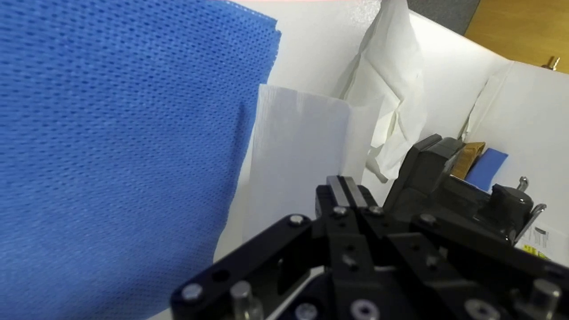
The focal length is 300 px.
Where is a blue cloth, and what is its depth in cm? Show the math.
Position in the image: (485, 169)
Edge pixels: (476, 162), (496, 172)
Apparent size = sqrt((496 - 476)**2 + (172 - 162)**2) = 22 px
True size ~ 9.5 cm
Distance from the camera = focal length * true size / apparent size = 300 * 9.5 / 22 = 129.5 cm
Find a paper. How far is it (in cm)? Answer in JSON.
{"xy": [384, 86], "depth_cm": 38.2}
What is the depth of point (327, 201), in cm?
14.6
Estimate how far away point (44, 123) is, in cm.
13.3
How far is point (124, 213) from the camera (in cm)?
18.7
